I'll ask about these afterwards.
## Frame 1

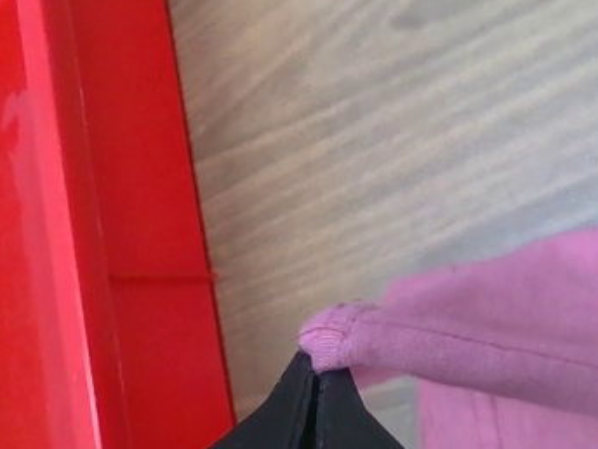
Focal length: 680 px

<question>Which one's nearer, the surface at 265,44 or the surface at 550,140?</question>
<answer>The surface at 550,140.</answer>
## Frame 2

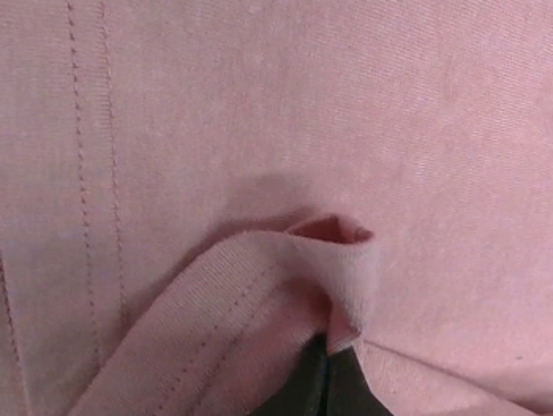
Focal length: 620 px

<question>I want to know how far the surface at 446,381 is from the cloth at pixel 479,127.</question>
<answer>72 mm.</answer>
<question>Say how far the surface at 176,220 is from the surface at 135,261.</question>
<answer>12 mm.</answer>
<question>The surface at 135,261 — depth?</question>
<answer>130 mm.</answer>
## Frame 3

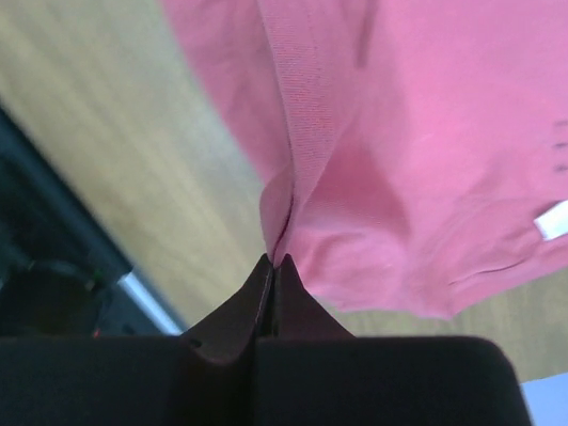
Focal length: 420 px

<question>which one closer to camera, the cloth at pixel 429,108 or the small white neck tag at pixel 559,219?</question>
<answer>The cloth.</answer>
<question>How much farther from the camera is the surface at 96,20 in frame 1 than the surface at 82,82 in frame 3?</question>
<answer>55 mm.</answer>
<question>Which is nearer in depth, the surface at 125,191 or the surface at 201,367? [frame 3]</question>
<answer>The surface at 201,367.</answer>
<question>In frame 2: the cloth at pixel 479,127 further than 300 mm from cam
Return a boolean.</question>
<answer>False</answer>
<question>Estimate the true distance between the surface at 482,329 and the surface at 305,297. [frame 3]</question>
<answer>284 mm.</answer>
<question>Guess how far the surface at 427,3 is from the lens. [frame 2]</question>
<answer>130 mm.</answer>
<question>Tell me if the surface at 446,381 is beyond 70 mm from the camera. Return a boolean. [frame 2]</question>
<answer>True</answer>
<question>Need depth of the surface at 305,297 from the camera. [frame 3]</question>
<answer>101 mm.</answer>
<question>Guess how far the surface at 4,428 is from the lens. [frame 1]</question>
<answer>397 mm.</answer>
